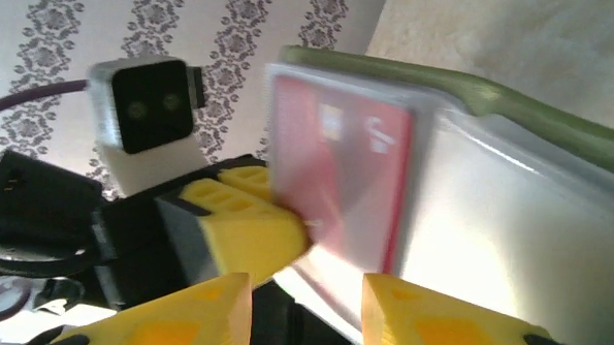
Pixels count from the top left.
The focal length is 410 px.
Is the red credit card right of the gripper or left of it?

right

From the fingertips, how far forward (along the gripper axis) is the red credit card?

4.3 cm

